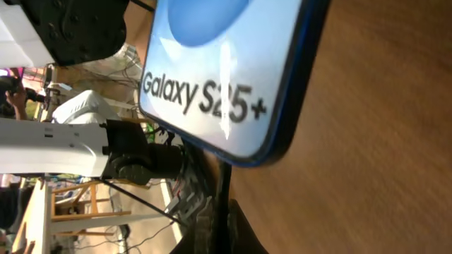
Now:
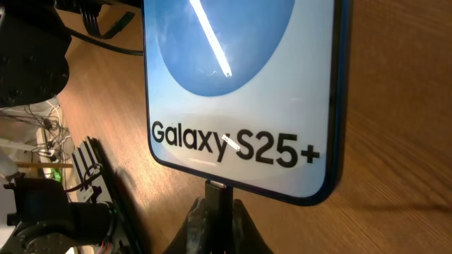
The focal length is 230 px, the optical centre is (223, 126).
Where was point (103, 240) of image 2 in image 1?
[177, 177]
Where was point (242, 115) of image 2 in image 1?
moved
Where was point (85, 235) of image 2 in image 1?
[161, 169]
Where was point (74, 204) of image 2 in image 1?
[152, 144]
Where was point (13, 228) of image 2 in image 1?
[107, 156]
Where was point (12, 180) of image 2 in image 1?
[104, 121]
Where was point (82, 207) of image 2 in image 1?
[159, 148]
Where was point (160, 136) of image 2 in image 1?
moved
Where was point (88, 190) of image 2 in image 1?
[164, 134]
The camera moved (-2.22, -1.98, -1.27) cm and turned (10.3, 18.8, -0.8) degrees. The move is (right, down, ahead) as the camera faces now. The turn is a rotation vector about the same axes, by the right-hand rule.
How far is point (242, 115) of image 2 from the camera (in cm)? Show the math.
In image 1: it moved, so can't triangulate
Estimated depth ≈ 6.7 cm
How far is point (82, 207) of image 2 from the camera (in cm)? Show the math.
In image 1: (159, 148)
Lens distortion: small
Without the rotation = (159, 148) rotated by (-10.3, -18.8, 0.8) degrees = (60, 197)
Shift in x = 60 - 82 = -22 px
Pixels from centre = 60 - 223 = -163 px
Depth = (focal length × move right - pixels from centre × move ahead) / shift = (230 × (-2.22) - (-163) × (-1.27)) / (-22) = (-510.6 - 207.01) / (-22) = -717.61 / (-22) = 32.6 cm
